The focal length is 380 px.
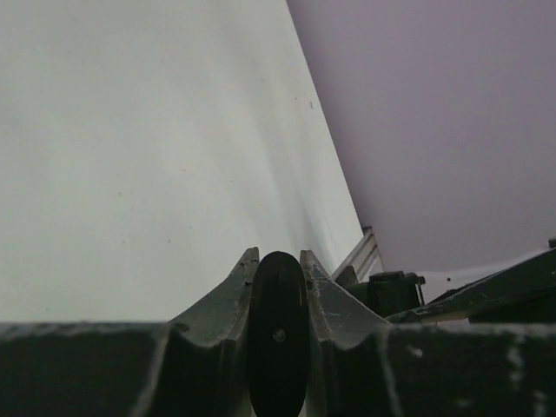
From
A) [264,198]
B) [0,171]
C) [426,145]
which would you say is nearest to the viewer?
[0,171]

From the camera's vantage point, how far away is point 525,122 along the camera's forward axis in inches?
28.45

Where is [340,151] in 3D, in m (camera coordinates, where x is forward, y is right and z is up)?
(0.897, 0.152, 0.137)

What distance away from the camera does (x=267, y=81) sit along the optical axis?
2.093 ft

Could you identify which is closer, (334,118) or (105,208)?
(105,208)

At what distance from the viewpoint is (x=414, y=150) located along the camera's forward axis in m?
0.825

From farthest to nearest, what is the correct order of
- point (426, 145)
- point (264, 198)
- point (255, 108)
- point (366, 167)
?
1. point (366, 167)
2. point (426, 145)
3. point (255, 108)
4. point (264, 198)

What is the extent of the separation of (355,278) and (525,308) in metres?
0.500

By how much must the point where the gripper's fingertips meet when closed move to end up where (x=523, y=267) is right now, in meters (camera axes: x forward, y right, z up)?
(0.080, 0.153, -0.018)

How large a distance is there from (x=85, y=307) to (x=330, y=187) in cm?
56.2

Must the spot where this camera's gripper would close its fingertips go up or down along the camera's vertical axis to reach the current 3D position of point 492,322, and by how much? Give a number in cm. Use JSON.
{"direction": "down", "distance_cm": 6.1}

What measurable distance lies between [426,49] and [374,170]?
276 millimetres

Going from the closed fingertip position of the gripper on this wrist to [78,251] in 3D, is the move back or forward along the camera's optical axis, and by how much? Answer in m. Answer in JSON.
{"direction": "forward", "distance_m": 0.142}

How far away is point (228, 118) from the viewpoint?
0.511m

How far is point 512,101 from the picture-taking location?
2.372ft

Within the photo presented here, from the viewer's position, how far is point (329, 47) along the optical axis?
851 millimetres

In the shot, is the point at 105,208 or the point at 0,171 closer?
the point at 0,171

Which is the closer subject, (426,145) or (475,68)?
(475,68)

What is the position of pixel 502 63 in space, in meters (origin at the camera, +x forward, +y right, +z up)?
(0.716, 0.440, 0.283)

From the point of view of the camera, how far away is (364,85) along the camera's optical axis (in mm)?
838

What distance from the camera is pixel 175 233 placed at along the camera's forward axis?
380 mm

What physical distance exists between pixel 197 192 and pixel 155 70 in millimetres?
142

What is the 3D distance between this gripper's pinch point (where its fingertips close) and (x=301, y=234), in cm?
46.4

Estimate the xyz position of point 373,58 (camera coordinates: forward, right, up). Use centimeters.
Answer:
(81.5, 21.1, 33.0)

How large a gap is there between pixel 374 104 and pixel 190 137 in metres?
0.536

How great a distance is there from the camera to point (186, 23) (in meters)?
0.482

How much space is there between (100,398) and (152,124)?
1.283 ft
